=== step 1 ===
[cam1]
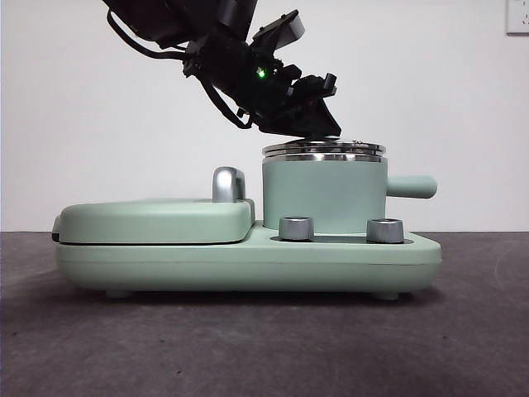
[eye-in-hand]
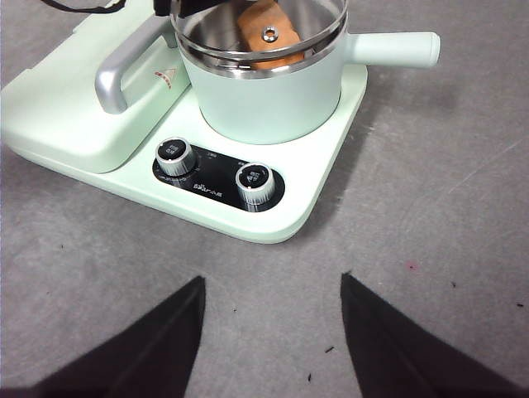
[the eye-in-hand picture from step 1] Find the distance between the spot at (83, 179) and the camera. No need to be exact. 15 in
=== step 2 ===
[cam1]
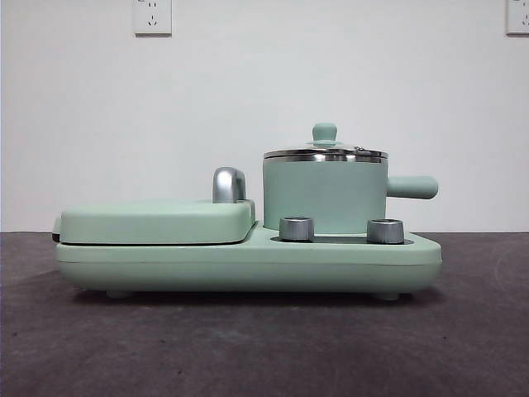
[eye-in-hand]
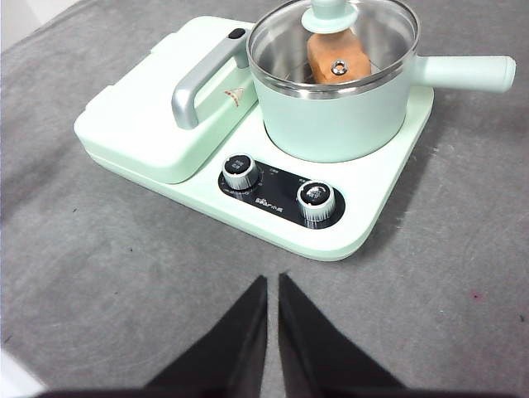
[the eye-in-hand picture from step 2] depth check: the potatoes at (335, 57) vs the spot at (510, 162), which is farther The spot at (510, 162)
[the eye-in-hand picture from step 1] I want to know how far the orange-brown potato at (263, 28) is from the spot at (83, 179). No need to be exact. 9 in
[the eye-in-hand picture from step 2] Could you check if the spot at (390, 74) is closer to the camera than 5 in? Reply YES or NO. NO
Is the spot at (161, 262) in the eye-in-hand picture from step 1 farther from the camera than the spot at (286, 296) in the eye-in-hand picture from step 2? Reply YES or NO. YES
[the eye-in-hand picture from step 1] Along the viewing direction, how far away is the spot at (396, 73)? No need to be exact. 19 in
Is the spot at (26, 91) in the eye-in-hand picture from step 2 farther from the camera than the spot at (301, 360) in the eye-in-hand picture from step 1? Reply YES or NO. YES
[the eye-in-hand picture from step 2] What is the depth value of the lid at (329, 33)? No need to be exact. 13 in
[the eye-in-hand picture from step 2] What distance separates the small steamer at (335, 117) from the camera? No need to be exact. 13 in
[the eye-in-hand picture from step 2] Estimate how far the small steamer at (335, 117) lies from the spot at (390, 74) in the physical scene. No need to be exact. 2 in
